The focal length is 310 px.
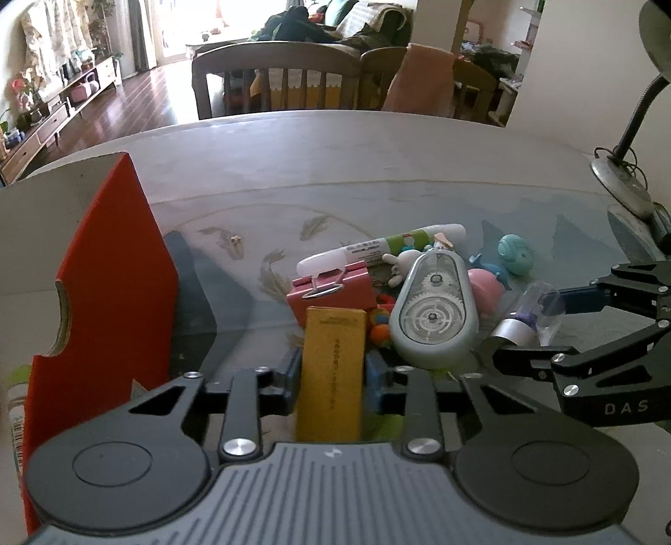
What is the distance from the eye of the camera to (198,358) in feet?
0.598

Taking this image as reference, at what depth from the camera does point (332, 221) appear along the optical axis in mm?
264

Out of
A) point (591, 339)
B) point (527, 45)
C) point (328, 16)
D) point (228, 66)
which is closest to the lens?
point (591, 339)

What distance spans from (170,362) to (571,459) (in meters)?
0.205

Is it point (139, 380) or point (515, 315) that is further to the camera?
point (515, 315)

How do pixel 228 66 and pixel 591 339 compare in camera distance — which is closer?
pixel 591 339

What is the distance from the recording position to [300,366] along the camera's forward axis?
0.140 m

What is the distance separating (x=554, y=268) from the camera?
0.256 m

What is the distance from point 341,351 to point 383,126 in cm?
34.7

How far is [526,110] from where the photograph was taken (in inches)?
33.29

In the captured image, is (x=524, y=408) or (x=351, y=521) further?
(x=524, y=408)

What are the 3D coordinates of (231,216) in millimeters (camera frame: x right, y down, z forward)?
(-87, -55, 260)

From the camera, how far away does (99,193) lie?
0.108 metres

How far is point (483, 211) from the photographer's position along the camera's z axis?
29.3 cm

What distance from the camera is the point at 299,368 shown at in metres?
0.135

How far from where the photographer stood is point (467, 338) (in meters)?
0.155

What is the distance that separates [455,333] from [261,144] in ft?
0.982

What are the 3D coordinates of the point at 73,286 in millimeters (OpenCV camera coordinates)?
(-95, 2, 87)

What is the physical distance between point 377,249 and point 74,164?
0.211 meters

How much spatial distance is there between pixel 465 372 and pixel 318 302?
0.349 ft

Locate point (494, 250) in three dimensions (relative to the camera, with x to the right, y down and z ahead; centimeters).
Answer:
(15.0, -2.8, 26.1)

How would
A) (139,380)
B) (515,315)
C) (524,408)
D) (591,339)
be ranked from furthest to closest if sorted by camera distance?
(591,339) > (515,315) > (139,380) > (524,408)

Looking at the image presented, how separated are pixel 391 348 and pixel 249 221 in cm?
15.8
